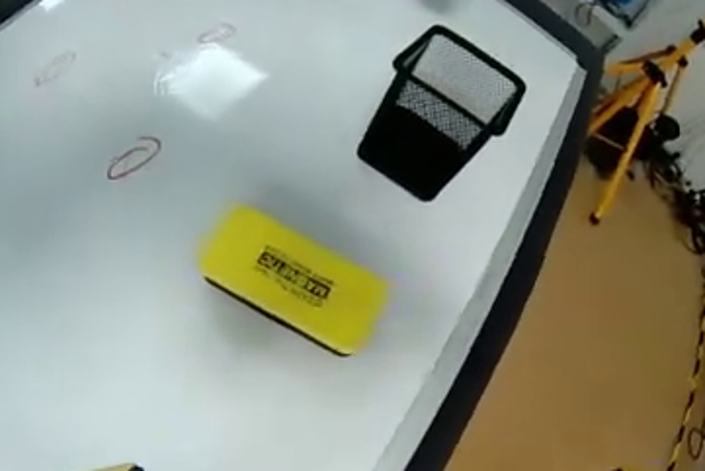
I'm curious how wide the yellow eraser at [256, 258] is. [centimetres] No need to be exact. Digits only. 5
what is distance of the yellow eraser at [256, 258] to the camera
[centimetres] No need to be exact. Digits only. 23
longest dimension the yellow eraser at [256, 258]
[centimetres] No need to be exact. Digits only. 11
